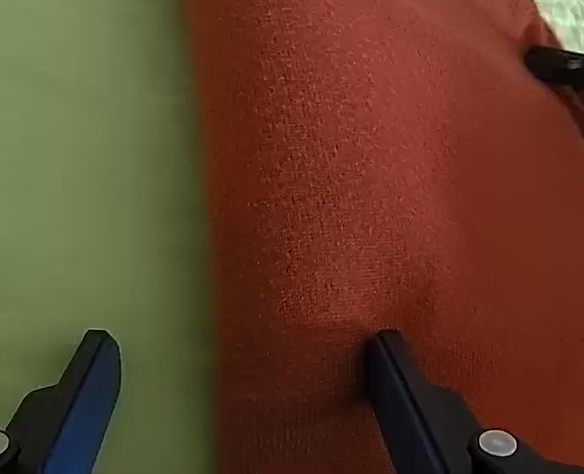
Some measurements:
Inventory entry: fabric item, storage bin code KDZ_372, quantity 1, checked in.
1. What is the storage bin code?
KDZ_372
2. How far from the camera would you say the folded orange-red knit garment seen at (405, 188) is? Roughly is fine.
It's about 14 cm away.
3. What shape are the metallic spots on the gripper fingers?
They are round.
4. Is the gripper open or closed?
The gripper is open.
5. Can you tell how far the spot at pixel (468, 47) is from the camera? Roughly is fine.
I'd say 21 cm.
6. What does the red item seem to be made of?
Soft knit fabric
